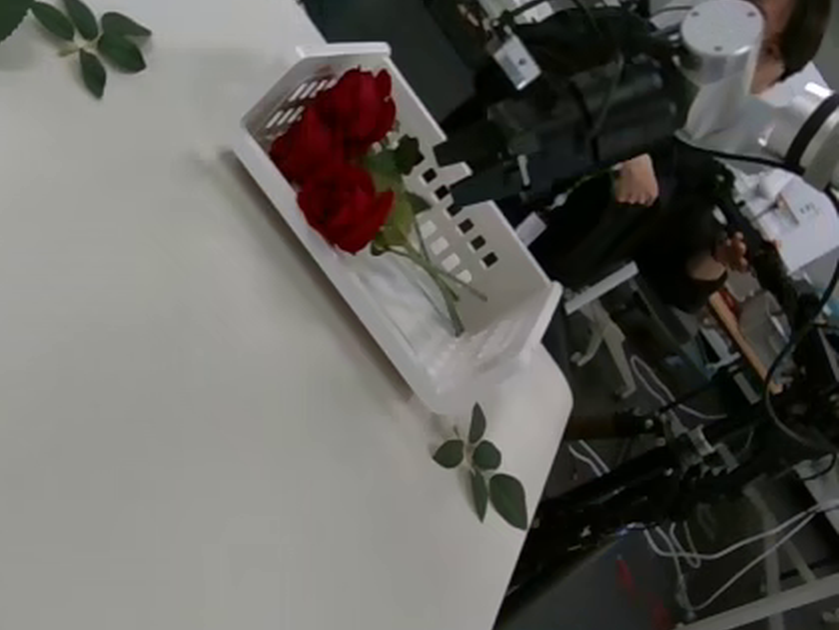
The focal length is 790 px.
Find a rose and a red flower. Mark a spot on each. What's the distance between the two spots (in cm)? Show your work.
Rose: at (308, 145), depth ≈ 76.5 cm
Red flower: at (348, 207), depth ≈ 73.9 cm
Gap in the image plane ≈ 7.6 cm
Depth gap = 76.5 − 73.9 = 2.6 cm
Total distance = √(gap in the image plane² + depth gap²) = √(7.6² + 2.6²) = 8.0 cm
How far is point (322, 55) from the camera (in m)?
0.767
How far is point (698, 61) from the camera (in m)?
0.642
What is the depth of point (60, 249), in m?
0.540
